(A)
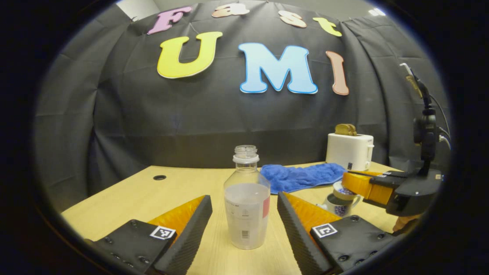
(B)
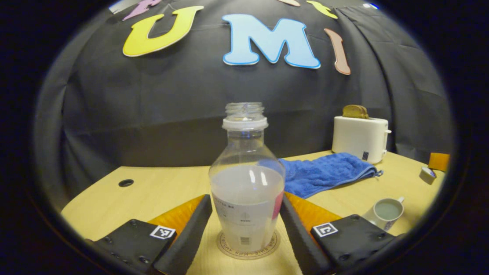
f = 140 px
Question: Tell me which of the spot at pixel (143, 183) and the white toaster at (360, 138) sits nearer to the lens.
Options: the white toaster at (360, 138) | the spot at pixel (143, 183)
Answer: the spot at pixel (143, 183)

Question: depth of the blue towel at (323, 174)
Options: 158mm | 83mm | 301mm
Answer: 301mm

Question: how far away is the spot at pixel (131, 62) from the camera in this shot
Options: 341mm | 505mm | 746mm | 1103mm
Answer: 341mm

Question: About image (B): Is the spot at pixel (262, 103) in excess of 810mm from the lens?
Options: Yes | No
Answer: No

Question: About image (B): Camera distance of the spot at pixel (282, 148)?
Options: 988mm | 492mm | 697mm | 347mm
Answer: 492mm

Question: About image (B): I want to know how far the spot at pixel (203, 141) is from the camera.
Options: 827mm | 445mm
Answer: 445mm

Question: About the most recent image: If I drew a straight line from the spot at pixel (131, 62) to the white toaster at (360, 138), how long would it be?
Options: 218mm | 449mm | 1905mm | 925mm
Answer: 925mm

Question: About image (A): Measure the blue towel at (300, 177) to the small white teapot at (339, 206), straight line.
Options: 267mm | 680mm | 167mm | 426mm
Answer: 267mm

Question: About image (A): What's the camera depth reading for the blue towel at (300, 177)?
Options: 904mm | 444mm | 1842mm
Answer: 444mm

